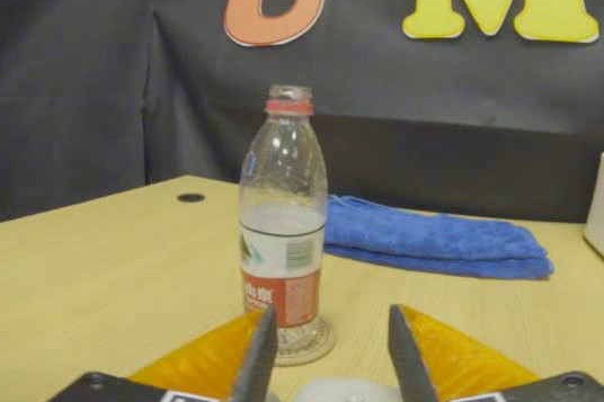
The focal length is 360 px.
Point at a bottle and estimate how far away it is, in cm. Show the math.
Position in the image: (281, 179)
Edge pixels: (240, 226), (325, 223)
Apparent span = √((325 - 240)² + (226 - 223)²) = 85 px
Real span ≈ 5.4 cm
Distance = focal length × real span / apparent span = 360 × 5.4 / 85 = 22.9 cm
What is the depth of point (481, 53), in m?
0.564
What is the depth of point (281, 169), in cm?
21.6
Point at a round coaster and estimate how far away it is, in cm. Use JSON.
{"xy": [320, 346], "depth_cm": 25.3}
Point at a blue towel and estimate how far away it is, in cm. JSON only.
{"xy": [385, 235], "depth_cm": 46.0}
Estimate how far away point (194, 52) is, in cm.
82.1
